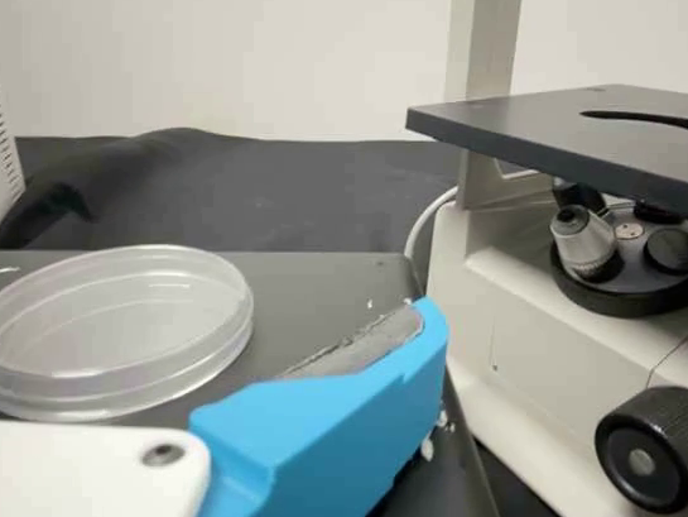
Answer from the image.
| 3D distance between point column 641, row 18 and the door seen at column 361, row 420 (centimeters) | Door not visible. |
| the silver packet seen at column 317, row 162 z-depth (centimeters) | No silver packet in view. |
